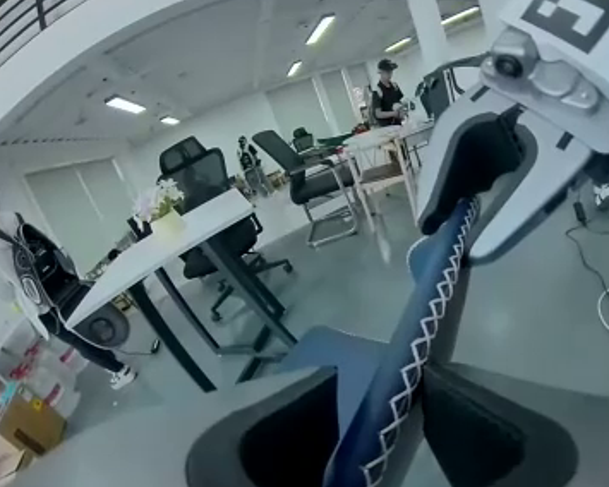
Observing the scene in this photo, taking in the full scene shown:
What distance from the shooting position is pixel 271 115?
5.213m

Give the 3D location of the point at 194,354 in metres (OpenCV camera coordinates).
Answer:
(-0.733, 0.698, 1.624)

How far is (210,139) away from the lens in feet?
17.028

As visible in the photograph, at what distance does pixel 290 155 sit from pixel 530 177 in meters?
2.027

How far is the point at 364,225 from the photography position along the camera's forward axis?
2.048m

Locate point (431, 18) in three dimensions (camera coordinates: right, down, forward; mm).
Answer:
(1152, -2404, 1963)

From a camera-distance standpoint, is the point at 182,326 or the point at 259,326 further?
the point at 182,326

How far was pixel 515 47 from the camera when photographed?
94 millimetres

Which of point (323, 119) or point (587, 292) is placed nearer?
point (587, 292)

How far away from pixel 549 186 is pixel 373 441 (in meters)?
0.146

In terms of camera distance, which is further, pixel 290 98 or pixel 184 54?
pixel 290 98

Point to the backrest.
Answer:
[407,328]

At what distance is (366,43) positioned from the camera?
4.444m

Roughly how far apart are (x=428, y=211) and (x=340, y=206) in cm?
249.5

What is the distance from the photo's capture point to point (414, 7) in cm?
199.7

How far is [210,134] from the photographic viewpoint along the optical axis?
516.0 centimetres

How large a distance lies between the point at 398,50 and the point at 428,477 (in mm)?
6438

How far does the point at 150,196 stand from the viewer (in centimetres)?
90.1
